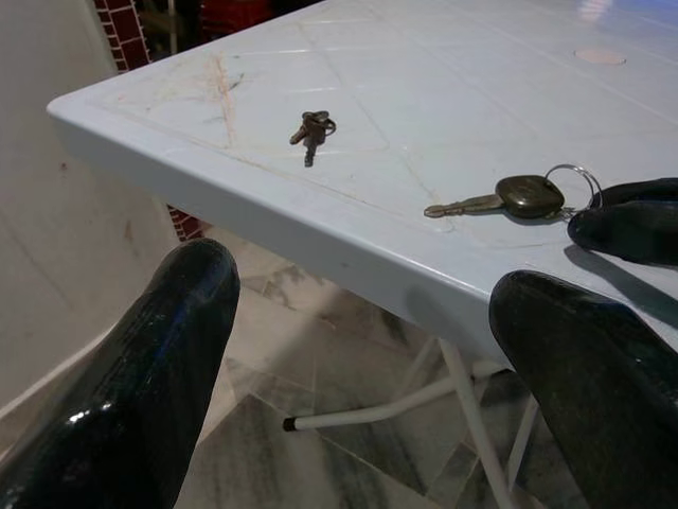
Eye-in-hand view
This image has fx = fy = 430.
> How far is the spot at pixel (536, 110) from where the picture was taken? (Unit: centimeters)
about 34.8 centimeters
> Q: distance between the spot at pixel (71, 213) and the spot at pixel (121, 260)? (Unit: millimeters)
about 149 millimeters
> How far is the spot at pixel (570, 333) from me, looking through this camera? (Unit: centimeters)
about 7.6 centimeters
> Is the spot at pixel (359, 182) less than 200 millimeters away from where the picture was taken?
no
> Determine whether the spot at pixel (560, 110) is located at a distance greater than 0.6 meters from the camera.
no
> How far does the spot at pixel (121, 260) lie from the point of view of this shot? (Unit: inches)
about 36.7 inches
